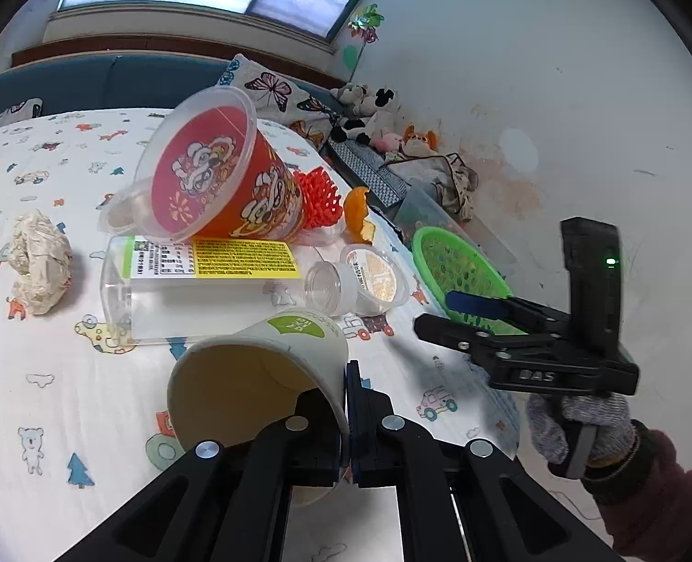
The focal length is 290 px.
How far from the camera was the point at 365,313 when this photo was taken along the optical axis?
24.1cm

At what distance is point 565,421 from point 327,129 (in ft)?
4.50

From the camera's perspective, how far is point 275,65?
1.19 m

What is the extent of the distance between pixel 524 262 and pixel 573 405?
0.93 metres

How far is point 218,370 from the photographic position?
0.11 metres

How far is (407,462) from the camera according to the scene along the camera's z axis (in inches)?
2.38

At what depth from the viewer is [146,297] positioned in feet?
0.51

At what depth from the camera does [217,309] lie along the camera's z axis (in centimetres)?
17.9

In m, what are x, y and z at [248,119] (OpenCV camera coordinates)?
(-0.045, -0.077, 0.113)

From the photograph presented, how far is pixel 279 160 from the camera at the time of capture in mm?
156

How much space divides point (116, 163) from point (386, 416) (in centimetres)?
35.5

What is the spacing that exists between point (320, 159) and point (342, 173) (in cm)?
86.0

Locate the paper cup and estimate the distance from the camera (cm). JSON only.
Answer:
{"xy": [256, 375], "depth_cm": 13.6}

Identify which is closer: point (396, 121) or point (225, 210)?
point (225, 210)

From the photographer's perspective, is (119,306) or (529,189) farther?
(529,189)

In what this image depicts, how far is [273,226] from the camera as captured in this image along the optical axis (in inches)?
6.95

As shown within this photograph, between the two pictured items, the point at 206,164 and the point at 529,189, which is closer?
the point at 206,164

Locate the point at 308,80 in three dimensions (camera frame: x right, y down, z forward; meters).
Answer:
(-0.210, -1.175, 1.360)
